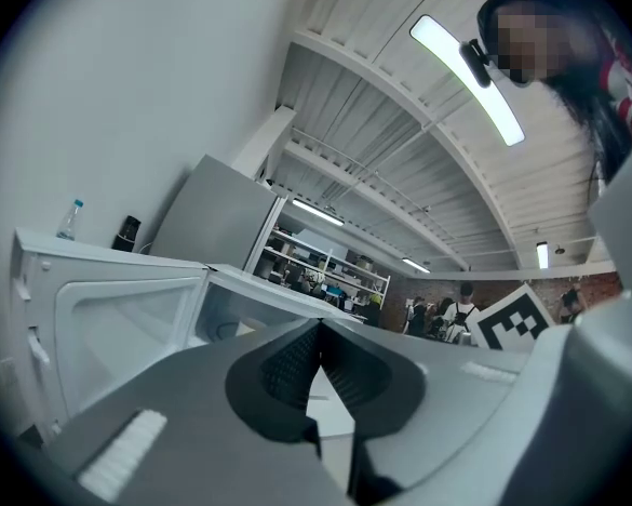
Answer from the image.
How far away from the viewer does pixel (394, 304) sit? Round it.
435 cm
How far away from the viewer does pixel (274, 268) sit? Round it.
326 cm
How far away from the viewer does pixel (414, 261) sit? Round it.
366 cm
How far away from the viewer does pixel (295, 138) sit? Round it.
203 cm
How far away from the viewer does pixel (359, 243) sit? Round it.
384 cm
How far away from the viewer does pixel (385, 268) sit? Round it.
427 cm
